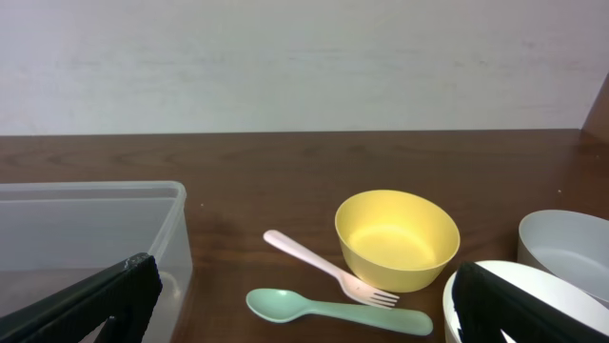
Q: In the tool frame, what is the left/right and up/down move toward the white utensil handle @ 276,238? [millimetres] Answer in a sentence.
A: To center the white utensil handle @ 276,238 on the tool axis, the gripper moves 30 mm left and 145 mm down.
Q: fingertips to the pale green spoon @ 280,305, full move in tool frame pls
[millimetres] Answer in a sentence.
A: That's 20 mm left, 150 mm down and 126 mm forward.
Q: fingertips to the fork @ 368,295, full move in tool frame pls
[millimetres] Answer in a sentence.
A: That's 61 mm right, 153 mm down and 140 mm forward.
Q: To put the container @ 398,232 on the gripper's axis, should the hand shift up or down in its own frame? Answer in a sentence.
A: To aim directly at the container @ 398,232, the end effector must shift, in its own frame, down.
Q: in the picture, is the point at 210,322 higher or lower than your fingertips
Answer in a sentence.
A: The point at 210,322 is lower in the picture.
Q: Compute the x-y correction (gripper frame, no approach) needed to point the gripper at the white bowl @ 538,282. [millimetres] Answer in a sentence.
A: The sideways and vertical offset from the gripper's axis to the white bowl @ 538,282 is 192 mm right and 115 mm down.
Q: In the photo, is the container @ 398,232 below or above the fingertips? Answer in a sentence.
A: The container @ 398,232 appears above the fingertips in the photo.
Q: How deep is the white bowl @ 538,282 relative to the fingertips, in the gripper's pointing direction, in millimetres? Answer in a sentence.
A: It's 118 mm.
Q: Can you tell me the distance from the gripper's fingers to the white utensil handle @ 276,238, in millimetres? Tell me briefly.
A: Roughly 261 mm.
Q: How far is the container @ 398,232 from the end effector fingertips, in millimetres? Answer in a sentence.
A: I'd put it at 289 mm.
